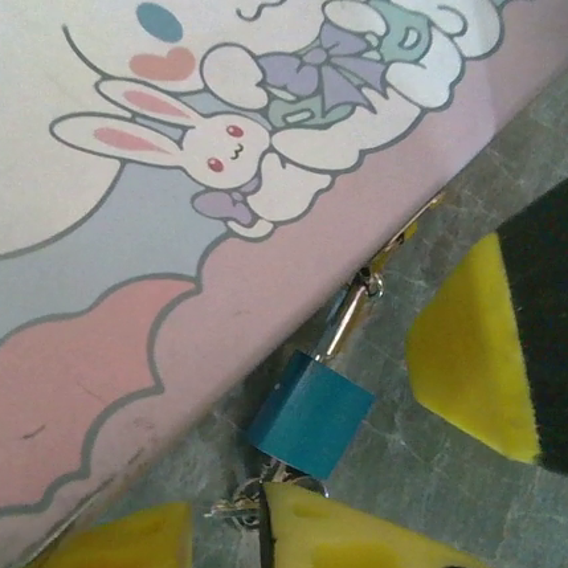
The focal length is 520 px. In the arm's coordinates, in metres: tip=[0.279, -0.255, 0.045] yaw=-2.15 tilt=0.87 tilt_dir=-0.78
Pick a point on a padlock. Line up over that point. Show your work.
Padlock: at (310, 413)
Spot straight below the gripper: (193, 518)
Gap right in the picture ≈ 0.024 m
Gap up in the picture ≈ 0.022 m
Picture right, in the arm's axes = (cos(yaw), sin(yaw)) = (cos(-2.15), sin(-2.15)) = (-0.547, -0.837)
Picture up, in the arm's axes = (-sin(yaw), cos(yaw)) = (0.837, -0.547)
Move = gap right * picture right + gap up * picture up = 0.024 * (-0.547, -0.837) + 0.022 * (0.837, -0.547) = (0.005, -0.032) m
Target = tip + move = (0.279, -0.255) + (0.005, -0.032) = (0.284, -0.287) m
Length of the move = sqrt(0.005^2 + (-0.032)^2) = 0.032 m
Lined up before the move (within 0.02 m)? 0.032 >= 0.02, so no
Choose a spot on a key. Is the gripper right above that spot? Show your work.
Key: at (237, 507)
Spot straight below the gripper: (193, 518)
Gap right in the picture ≈ 0.011 m
Gap up in the picture ≈ 0.003 m
Picture right, in the arm's axes = (cos(yaw), sin(yaw)) = (cos(-2.15), sin(-2.15)) = (-0.547, -0.837)
Picture up, in the arm's axes = (-sin(yaw), cos(yaw)) = (0.837, -0.547)
Move = gap right * picture right + gap up * picture up = 0.011 * (-0.547, -0.837) + 0.003 * (0.837, -0.547) = (-0.004, -0.011) m
Target = tip + move = (0.279, -0.255) + (-0.004, -0.011) = (0.275, -0.266) m
Length of the move = sqrt((-0.004)^2 + (-0.011)^2) = 0.012 m
Lined up (within 0.02 m)? 0.012 < 0.02, so yes
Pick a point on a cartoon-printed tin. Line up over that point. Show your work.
Cartoon-printed tin: at (65, 265)
Spot straight below the gripper: (193, 518)
Gap right in the picture ≈ -0.027 m
Gap up in the picture ≈ 0.025 m
Picture right, in the arm's axes = (cos(yaw), sin(yaw)) = (cos(-2.15), sin(-2.15)) = (-0.547, -0.837)
Picture up, in the arm's axes = (-sin(yaw), cos(yaw)) = (0.837, -0.547)
Move = gap right * picture right + gap up * picture up = -0.027 * (-0.547, -0.837) + 0.025 * (0.837, -0.547) = (0.036, 0.009) m
Target = tip + move = (0.279, -0.255) + (0.036, 0.009) = (0.315, -0.246) m
Length of the move = sqrt(0.036^2 + 0.009^2) = 0.037 m
Lined up before the move (within 0.02 m)? 0.037 >= 0.02, so no
